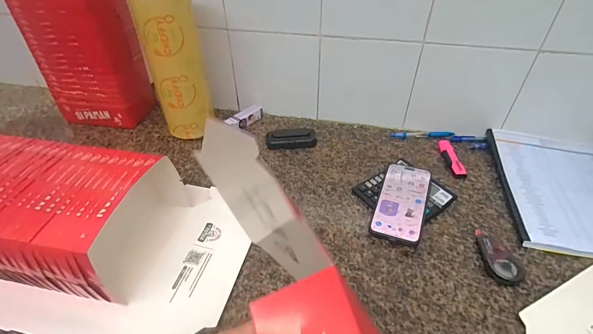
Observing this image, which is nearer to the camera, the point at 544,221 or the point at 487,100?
the point at 544,221

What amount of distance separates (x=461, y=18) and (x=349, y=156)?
0.32m

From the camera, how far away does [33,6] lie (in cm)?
61.1

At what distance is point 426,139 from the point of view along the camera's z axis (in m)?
0.71

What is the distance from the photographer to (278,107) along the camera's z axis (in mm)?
795

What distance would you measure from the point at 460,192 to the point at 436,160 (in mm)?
93

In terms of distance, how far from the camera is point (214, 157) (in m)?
0.30

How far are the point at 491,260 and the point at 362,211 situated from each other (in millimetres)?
200

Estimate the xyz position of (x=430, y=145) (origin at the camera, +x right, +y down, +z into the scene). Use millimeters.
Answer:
(290, -46, 698)

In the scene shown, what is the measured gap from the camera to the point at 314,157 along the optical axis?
2.201 feet

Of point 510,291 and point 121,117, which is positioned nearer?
point 510,291

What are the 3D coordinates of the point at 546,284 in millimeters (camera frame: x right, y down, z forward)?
(352, 165, 451)

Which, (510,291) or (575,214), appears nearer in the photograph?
(510,291)

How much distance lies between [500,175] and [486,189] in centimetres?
4.9

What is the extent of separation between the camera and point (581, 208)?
1.748ft

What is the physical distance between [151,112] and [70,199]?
1.412 feet

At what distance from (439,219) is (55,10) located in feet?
2.63

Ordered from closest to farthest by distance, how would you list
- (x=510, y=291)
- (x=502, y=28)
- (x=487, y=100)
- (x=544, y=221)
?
1. (x=510, y=291)
2. (x=544, y=221)
3. (x=502, y=28)
4. (x=487, y=100)

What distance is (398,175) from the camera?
0.59 metres

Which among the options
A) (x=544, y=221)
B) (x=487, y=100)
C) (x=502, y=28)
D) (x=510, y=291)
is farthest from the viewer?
(x=487, y=100)

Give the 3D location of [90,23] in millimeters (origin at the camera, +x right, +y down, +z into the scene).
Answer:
(-417, -291, 651)

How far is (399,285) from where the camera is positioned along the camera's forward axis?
45.4cm

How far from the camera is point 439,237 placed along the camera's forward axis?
51.5 centimetres
